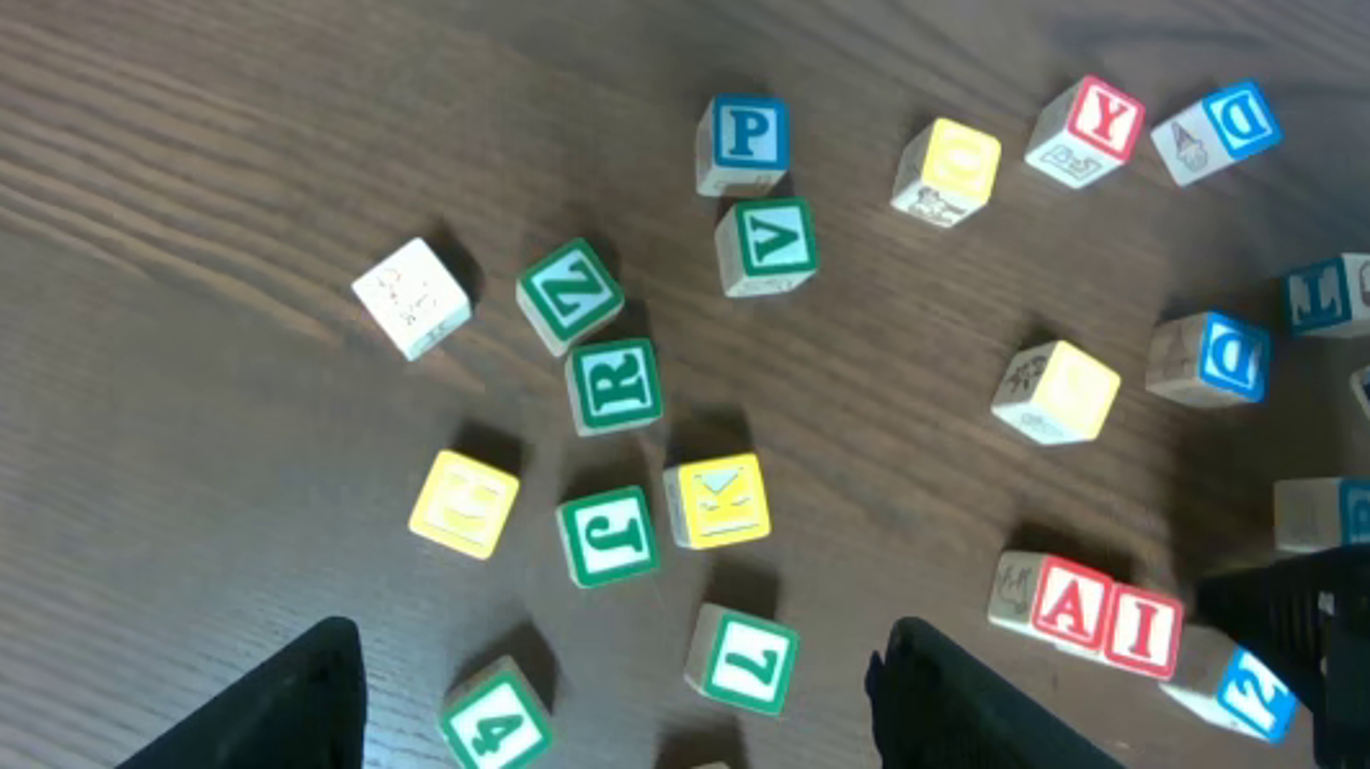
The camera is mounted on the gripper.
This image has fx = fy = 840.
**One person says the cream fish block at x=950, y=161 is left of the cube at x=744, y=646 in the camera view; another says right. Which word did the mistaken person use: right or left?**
left

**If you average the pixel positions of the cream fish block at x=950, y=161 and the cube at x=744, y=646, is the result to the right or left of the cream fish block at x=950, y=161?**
left

